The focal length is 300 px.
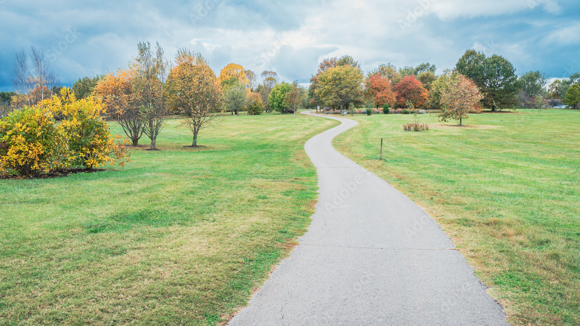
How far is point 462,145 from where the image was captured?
2286 centimetres

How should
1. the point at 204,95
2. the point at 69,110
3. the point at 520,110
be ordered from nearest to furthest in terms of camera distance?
the point at 69,110 < the point at 204,95 < the point at 520,110

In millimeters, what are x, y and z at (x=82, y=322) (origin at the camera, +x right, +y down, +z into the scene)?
(-2170, 1669, 3160)

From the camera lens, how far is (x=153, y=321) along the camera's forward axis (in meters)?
3.22

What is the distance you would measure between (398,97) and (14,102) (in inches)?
2743

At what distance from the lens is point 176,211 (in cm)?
690

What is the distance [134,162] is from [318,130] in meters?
24.5

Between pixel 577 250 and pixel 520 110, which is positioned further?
pixel 520 110

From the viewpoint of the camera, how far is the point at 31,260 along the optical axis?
14.1 feet

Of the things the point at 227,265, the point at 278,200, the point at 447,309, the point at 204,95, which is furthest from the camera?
the point at 204,95

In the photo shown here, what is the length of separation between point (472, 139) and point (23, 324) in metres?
29.8

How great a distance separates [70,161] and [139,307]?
354 inches

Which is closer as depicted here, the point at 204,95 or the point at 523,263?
the point at 523,263

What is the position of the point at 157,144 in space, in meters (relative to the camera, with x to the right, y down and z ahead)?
(-10.98, -1.51, 25.04)

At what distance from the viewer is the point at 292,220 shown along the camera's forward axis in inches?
274

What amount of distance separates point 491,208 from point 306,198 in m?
4.84

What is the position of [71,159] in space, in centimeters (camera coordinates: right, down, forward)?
(-730, -11, 1012)

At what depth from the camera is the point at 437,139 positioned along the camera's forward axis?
25833mm

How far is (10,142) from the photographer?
8.90 m

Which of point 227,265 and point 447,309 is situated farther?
point 227,265

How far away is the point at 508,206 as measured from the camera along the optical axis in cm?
795

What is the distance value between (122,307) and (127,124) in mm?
22783

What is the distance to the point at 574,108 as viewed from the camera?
72487 mm
